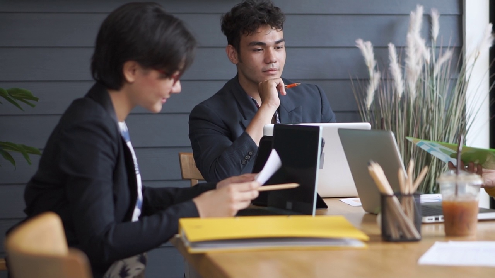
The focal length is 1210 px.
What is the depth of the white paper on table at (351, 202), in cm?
293.1
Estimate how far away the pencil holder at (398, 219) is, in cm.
236.1
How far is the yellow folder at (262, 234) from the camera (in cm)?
230.6
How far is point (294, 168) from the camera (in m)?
2.647
